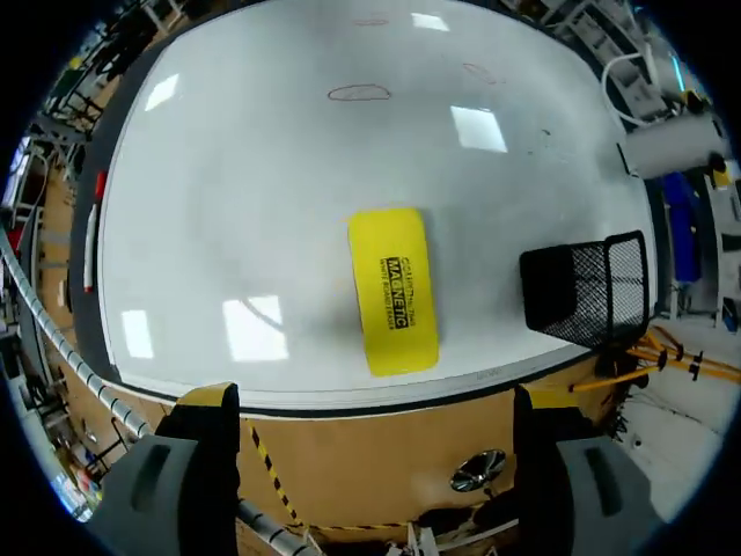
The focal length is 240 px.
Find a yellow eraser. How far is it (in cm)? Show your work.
Pixel: (387, 238)
Edge pixels: (383, 210), (405, 372)
Size in pixels = √((405 − 383)² + (372 − 210)²) = 163 px
Physical size ≈ 10.8 cm
Distance = focal length × physical size ÷ size in pixels = 240 × 10.8 ÷ 163 = 15.9 cm
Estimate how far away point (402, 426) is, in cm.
100.7
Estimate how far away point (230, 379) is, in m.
0.172
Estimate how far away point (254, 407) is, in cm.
17.5
